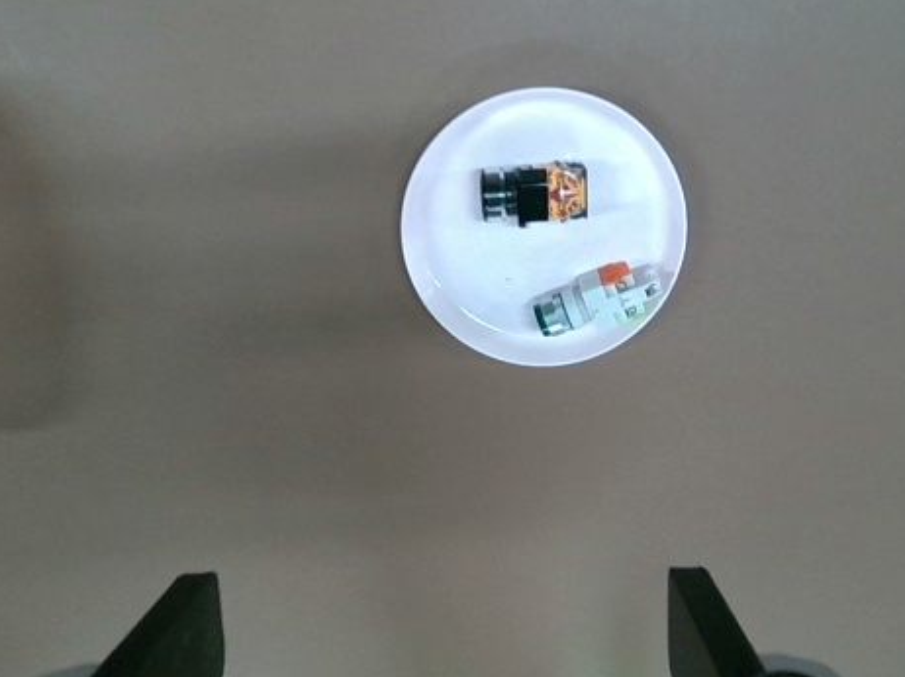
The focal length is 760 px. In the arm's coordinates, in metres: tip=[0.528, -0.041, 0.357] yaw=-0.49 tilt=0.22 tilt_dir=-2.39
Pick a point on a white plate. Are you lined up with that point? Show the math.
White plate: at (478, 274)
Spot straight below the gripper: (509, 226)
Gap right in the image ≈ -0.022 m
Gap up in the image ≈ -0.033 m
Image right, in the arm's axes = (cos(yaw), sin(yaw)) = (cos(-0.49), sin(-0.49)) = (0.882, -0.471)
Image up, in the arm's axes = (-sin(yaw), cos(yaw)) = (0.471, 0.882)
Move = gap right · image right + gap up · image up = -0.022 · (0.882, -0.471) + (-0.033) · (0.471, 0.882) = (-0.035, -0.019) m
Target = tip + move = (0.528, -0.041) + (-0.035, -0.019) = (0.493, -0.060) m
Distance to move = √((-0.035)² + (-0.019)²) = 0.040 m
Lined up (within 0.02 m)? 0.040 ≥ 0.02, so no
